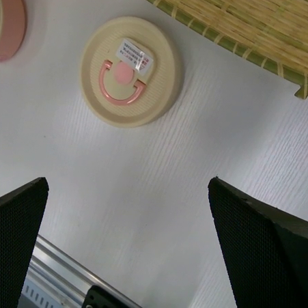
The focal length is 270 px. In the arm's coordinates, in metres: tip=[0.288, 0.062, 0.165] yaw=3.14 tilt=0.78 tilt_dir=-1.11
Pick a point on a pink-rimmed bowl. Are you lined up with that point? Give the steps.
Pink-rimmed bowl: at (3, 18)
Where the gripper would land if it went straight down: (185, 141)
Error right in the picture ≈ -0.210 m
Error up in the picture ≈ 0.135 m
Picture right, in the arm's axes = (cos(yaw), sin(yaw)) = (cos(3.14), sin(3.14)) = (-1.000, 0.002)
Picture up, in the arm's axes = (-sin(yaw), cos(yaw)) = (-0.002, -1.000)
Move = error right * picture right + error up * picture up = -0.210 * (-1.000, 0.002) + 0.135 * (-0.002, -1.000) = (0.210, -0.135) m
Goal = tip + move = (0.288, 0.062) + (0.210, -0.135) = (0.498, -0.073) m
Distance to move = sqrt(0.210^2 + (-0.135)^2) = 0.250 m
Lined up (within 0.02 m)? 0.250 >= 0.02, so no
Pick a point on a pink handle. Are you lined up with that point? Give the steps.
Pink handle: at (140, 87)
Where the gripper would land if it went straight down: (185, 141)
Error right in the picture ≈ -0.046 m
Error up in the picture ≈ 0.056 m
Picture right, in the arm's axes = (cos(yaw), sin(yaw)) = (cos(3.14), sin(3.14)) = (-1.000, 0.002)
Picture up, in the arm's axes = (-sin(yaw), cos(yaw)) = (-0.002, -1.000)
Move = error right * picture right + error up * picture up = -0.046 * (-1.000, 0.002) + 0.056 * (-0.002, -1.000) = (0.046, -0.056) m
Goal = tip + move = (0.288, 0.062) + (0.046, -0.056) = (0.334, 0.006) m
Distance to move = sqrt(0.046^2 + (-0.056)^2) = 0.072 m
Lined up (within 0.02 m)? 0.072 >= 0.02, so no
